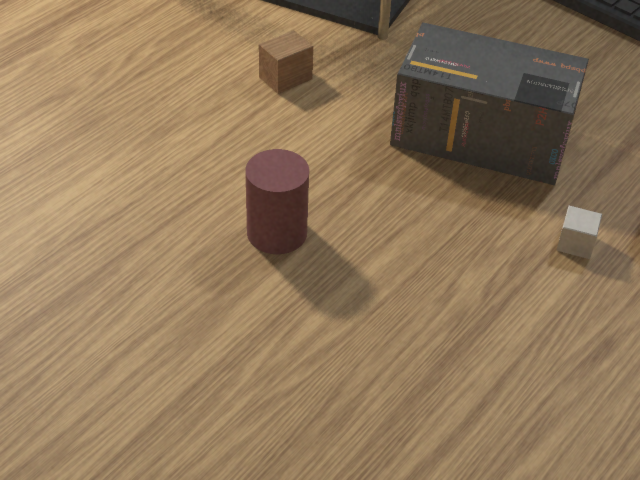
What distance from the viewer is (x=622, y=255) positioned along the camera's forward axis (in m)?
0.746

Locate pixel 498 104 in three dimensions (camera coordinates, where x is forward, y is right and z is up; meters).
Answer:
(0.760, 0.127, 0.097)

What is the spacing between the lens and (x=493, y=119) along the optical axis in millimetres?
771

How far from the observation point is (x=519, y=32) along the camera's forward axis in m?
0.932

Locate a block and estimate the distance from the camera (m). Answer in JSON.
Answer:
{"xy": [579, 232], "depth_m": 0.728}

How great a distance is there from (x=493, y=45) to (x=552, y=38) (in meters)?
0.150

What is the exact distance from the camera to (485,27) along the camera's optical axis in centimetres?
93.5

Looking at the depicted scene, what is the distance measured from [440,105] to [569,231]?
133 millimetres

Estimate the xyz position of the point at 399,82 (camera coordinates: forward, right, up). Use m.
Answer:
(0.776, 0.058, 0.115)

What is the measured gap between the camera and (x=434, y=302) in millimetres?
710

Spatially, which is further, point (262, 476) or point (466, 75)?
point (466, 75)

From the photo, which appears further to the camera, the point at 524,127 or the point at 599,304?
the point at 524,127

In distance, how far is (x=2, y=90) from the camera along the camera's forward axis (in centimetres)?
85.2

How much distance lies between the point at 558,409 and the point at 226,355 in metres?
0.209

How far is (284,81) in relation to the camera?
33.67 inches

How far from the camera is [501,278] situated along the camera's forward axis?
2.386 feet

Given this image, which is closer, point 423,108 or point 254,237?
point 254,237
